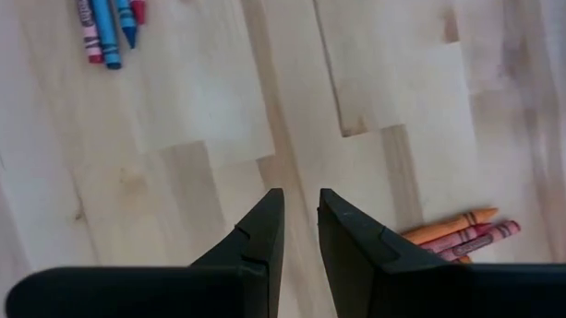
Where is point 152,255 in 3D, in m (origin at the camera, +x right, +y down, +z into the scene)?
(-0.087, 0.065, 0.200)

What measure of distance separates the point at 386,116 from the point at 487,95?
0.068 meters

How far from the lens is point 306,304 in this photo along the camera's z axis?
0.209 m

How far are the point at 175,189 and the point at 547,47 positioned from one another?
0.258 m

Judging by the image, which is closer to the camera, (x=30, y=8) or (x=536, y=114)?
(x=30, y=8)

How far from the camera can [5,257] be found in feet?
0.639

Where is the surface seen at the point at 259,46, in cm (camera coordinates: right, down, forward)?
(-1.5, -7.1, 18.7)

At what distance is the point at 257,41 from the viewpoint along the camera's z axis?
7.35 inches

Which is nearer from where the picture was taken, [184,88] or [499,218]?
[184,88]

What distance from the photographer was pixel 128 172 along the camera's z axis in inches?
7.57

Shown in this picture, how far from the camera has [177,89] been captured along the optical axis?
0.616ft

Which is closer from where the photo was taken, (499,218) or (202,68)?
(202,68)

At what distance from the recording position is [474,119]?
0.199 metres

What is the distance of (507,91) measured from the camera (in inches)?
7.79

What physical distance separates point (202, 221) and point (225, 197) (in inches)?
0.88

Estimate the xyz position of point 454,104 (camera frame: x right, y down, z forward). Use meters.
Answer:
(0.112, -0.036, 0.197)

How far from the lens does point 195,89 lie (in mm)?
188

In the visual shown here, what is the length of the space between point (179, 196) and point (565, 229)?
26.5 centimetres

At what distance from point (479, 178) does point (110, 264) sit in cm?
25.5

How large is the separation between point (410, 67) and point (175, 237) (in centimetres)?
18.9

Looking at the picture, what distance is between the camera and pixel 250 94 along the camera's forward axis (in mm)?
190
